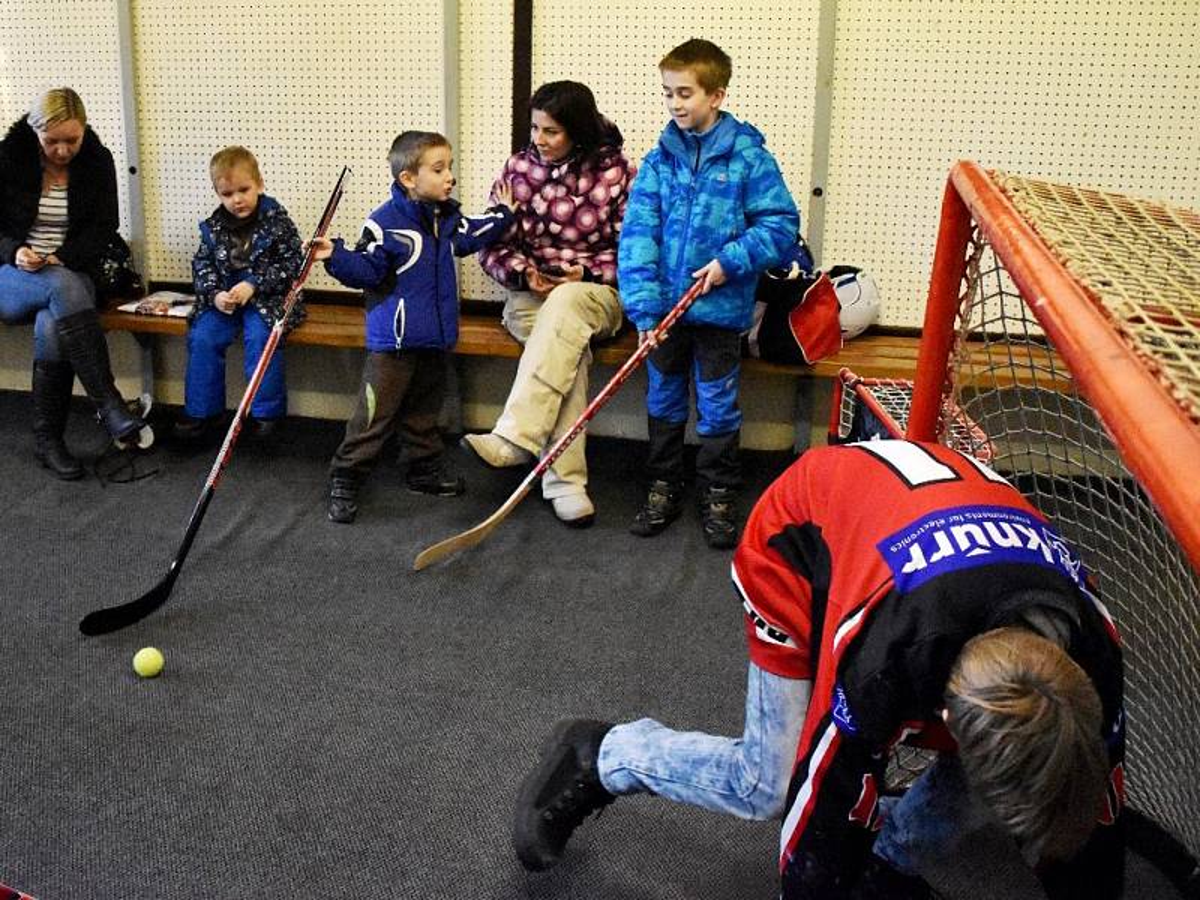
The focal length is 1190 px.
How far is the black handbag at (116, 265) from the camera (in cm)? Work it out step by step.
Edges: (113, 233), (131, 298)
Physical span ~ 21.3 cm
Span in pixels = sqrt((131 - 113)**2 + (298 - 233)**2) = 67 px
Distance = focal length * physical span / span in pixels = 1190 * 21.3 / 67 = 378.3 cm
